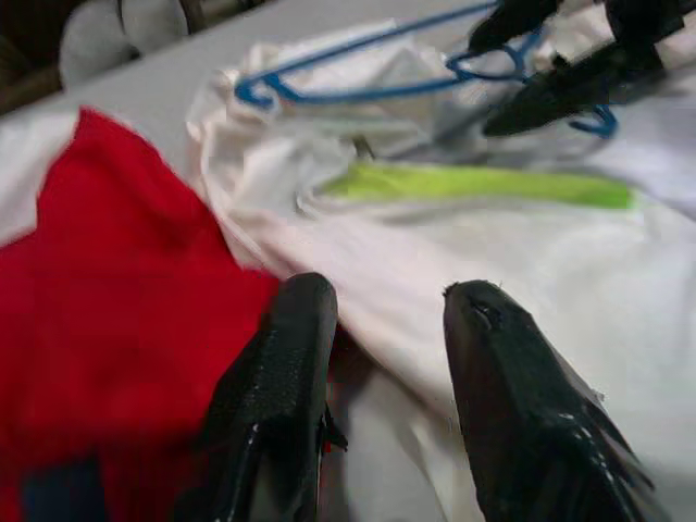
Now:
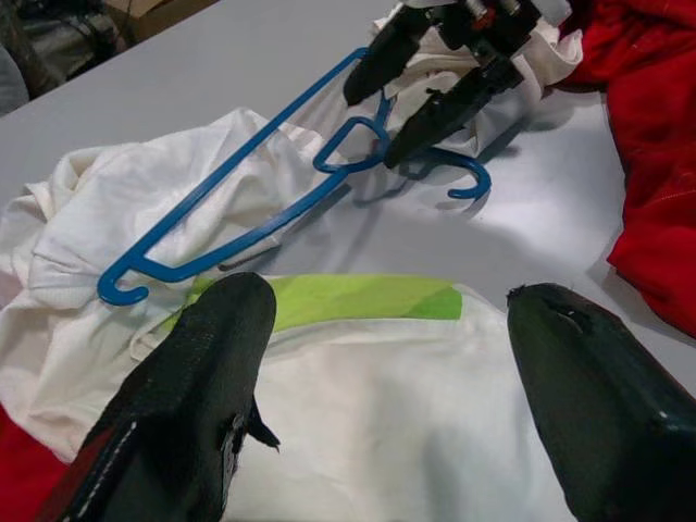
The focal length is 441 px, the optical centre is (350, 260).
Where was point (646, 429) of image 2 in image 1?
on the gripper
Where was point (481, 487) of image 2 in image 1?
[654, 356]
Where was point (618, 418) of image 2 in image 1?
on the gripper
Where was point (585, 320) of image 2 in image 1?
on the gripper
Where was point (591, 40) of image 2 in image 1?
out of view
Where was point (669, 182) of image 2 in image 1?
out of view
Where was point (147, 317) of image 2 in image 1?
[317, 185]
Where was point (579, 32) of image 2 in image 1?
out of view
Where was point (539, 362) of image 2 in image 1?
on the gripper
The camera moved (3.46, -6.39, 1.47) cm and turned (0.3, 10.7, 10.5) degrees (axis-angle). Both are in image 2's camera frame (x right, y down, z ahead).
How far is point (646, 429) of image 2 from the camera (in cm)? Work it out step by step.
In image 1: it moves with the camera, so can't triangulate
Estimated depth ≈ 5.9 cm
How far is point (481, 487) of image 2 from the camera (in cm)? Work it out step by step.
In image 1: (654, 356)
Lens distortion: small
With the camera's turn undone = (654, 356) rotated by (-0.3, -10.7, -10.5) degrees = (557, 304)
Disparity in y = 304 − 487 = -183 px
Pixels from centre = 304 − 260 = 44 px
Depth = (focal length × move down − pixels from centre × move ahead) ÷ disparity = (441 × (-6.39) − 44 × 1.47) ÷ (-183) = (-2817.99 − 64.68) ÷ (-183) = -2882.67 ÷ (-183) = 15.8 cm
